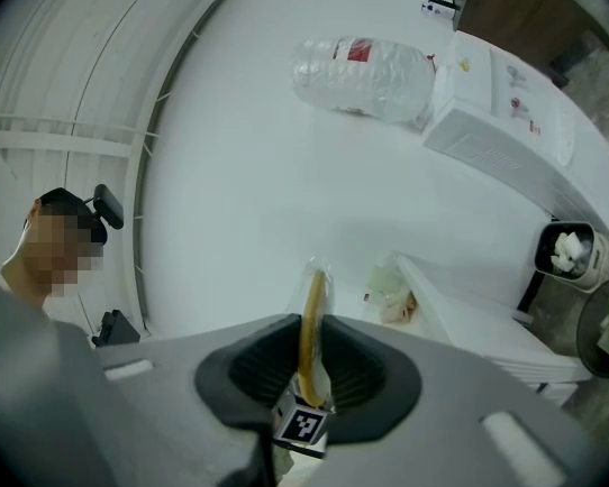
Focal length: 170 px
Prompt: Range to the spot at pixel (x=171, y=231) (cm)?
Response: ~106.2 centimetres

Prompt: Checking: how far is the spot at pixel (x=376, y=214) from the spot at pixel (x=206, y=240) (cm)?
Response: ~90.6 centimetres

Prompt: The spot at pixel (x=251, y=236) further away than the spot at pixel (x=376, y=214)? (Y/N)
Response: Y

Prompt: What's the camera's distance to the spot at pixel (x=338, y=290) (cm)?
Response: ~68.4 centimetres

